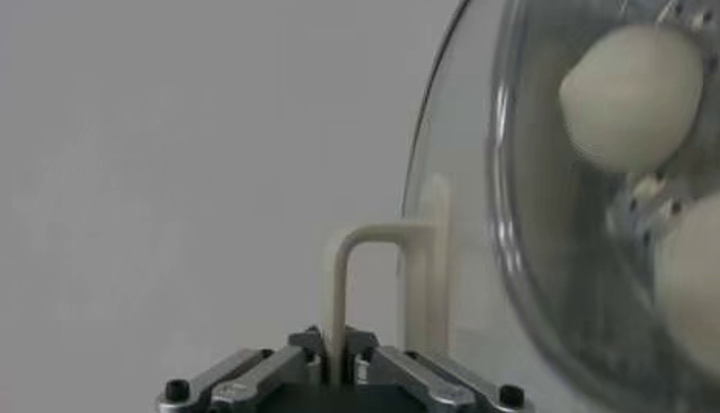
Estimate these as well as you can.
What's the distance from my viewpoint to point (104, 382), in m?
0.465 m
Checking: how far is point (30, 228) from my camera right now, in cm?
44.6 cm
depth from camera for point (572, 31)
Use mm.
318 mm
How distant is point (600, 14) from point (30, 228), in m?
0.489 m
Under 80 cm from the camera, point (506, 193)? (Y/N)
Y
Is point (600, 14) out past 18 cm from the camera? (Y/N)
Y
